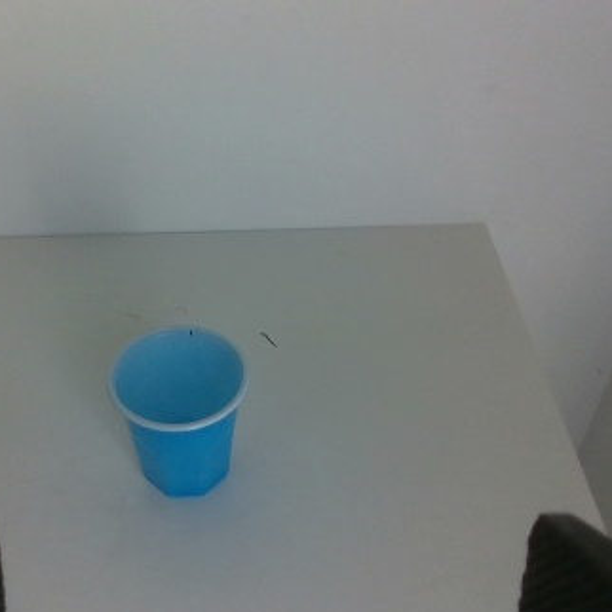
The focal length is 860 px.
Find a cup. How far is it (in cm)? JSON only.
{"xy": [179, 369], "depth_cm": 46.7}
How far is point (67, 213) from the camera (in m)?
0.624
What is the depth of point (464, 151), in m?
0.602
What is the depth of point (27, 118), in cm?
56.6
